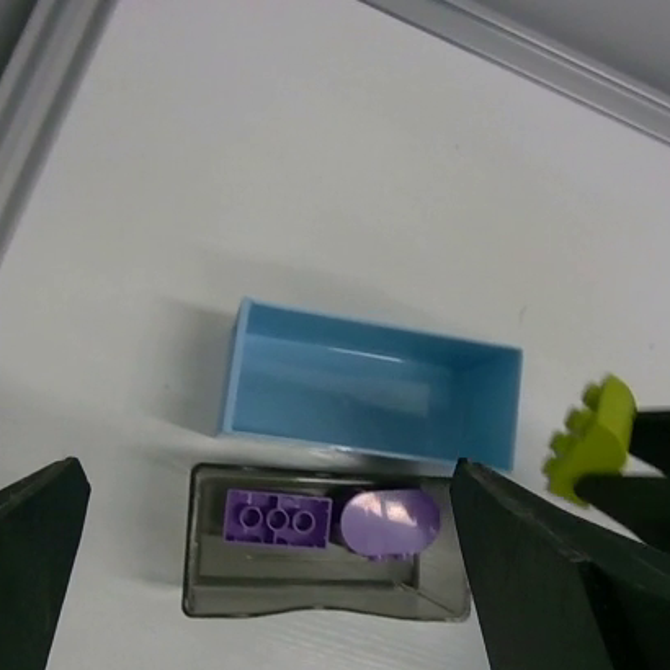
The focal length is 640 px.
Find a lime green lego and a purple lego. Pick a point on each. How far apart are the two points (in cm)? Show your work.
Lime green lego: at (592, 445), depth ≈ 25.0 cm
Purple lego: at (259, 518), depth ≈ 38.2 cm
Offset across the image ≈ 14.8 cm
Depth offset = 38.2 - 25.0 = 13.2 cm
Total distance = sqrt(offset across the image^2 + depth offset^2) = sqrt(14.8^2 + 13.2^2) = 19.8 cm
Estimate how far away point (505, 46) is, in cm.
47.8
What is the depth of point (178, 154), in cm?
42.1
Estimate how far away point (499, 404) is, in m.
0.386
